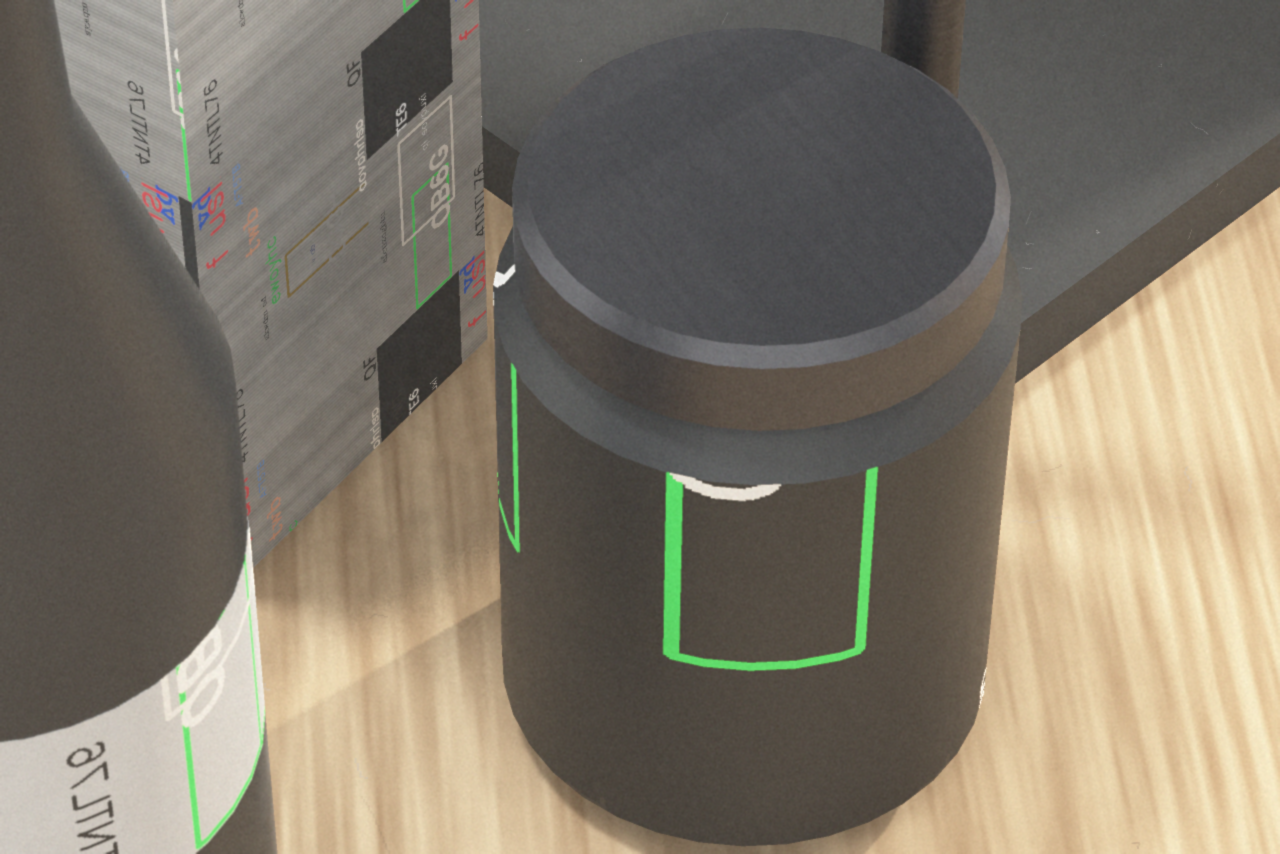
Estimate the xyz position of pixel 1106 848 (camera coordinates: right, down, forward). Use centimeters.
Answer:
(6.5, 5.9, 59.5)

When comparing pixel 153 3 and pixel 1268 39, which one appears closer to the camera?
pixel 153 3

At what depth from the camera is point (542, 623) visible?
576 mm

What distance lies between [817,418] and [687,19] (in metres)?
0.180

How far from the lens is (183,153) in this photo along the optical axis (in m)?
0.563

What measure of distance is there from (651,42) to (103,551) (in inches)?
10.50

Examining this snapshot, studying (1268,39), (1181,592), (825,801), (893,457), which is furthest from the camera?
(1268,39)

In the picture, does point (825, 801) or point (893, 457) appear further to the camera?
point (825, 801)

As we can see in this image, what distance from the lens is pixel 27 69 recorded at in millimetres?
418

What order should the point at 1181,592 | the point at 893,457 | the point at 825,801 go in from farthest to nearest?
the point at 1181,592 > the point at 825,801 > the point at 893,457

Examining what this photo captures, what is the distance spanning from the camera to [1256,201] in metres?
0.686

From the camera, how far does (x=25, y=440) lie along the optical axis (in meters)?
0.435

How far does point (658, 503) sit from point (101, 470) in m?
0.115

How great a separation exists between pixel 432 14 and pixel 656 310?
0.093 meters

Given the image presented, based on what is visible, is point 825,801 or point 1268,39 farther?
point 1268,39

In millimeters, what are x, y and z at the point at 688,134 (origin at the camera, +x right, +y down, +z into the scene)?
(6, -38, 550)

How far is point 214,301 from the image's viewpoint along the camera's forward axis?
0.586m

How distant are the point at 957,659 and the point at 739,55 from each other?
0.089 metres

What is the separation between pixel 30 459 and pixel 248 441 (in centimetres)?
17.5

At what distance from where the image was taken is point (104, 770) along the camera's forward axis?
46.7 centimetres

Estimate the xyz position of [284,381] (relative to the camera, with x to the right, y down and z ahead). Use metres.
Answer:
(-0.051, -0.007, 0.613)

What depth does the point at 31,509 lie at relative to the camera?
1.438ft

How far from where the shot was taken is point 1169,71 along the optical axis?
689 millimetres
